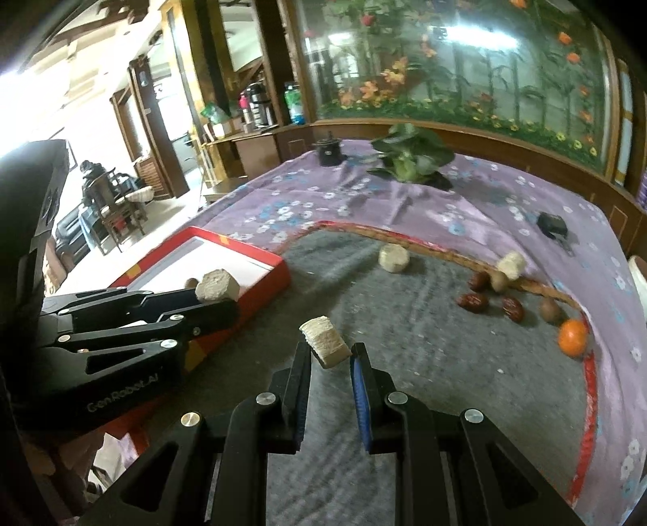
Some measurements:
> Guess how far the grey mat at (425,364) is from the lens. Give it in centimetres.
18.7 centimetres
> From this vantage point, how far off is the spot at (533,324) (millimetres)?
183 millimetres
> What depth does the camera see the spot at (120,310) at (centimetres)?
11.8 centimetres
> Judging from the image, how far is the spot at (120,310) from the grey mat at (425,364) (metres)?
0.227 metres
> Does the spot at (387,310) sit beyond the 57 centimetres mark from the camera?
nope
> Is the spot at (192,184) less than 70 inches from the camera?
nope
